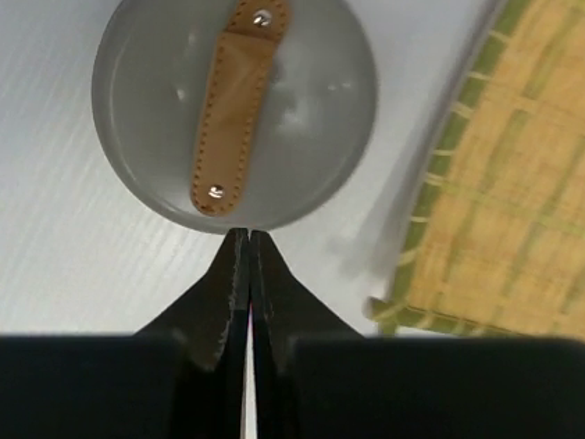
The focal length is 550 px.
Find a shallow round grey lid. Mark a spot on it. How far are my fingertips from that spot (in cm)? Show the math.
Where the fingertips would meet: pixel (249, 243), depth ≈ 14.9 cm
Shallow round grey lid: pixel (156, 49), depth ≈ 18.8 cm
Forward = object depth - fingertip depth = 18.8 - 14.9 = 3.9 cm
Right of the fingertips ≈ -3.2 cm
Down from the fingertips ≈ -6.2 cm
Total distance = √(forward² + right² + down²) = √(3.9² + (-3.2)² + (-6.2)²) = 8.0 cm
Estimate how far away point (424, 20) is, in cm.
21.2
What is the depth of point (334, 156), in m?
0.204
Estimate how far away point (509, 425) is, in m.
0.031
